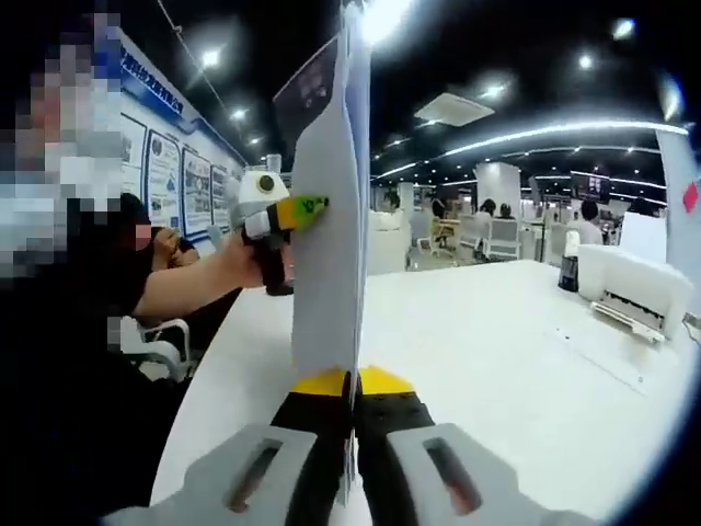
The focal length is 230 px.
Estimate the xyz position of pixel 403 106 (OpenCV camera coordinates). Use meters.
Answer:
(0.826, -2.520, 2.945)

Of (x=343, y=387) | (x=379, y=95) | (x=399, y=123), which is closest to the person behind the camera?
(x=343, y=387)

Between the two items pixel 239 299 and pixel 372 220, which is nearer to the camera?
pixel 239 299

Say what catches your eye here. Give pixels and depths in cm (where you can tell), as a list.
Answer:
- papers (329, 241)
- table (493, 373): 23.9 cm
- printer (635, 301)

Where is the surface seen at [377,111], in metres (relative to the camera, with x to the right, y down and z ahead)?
(0.428, -2.551, 3.160)

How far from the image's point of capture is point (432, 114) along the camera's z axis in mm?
2746

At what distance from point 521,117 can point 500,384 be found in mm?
4142

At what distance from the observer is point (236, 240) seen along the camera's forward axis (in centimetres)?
25.7

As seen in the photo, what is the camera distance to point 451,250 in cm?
426.2

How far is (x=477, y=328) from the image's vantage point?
360 mm

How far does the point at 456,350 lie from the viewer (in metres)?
0.305

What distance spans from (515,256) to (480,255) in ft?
2.057

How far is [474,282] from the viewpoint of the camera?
60.1 centimetres

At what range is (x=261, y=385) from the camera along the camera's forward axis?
0.807ft

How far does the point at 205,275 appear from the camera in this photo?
0.279 m

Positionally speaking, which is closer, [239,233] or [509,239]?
[239,233]

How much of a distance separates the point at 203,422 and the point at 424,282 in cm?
60.6

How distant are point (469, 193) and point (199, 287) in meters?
5.659
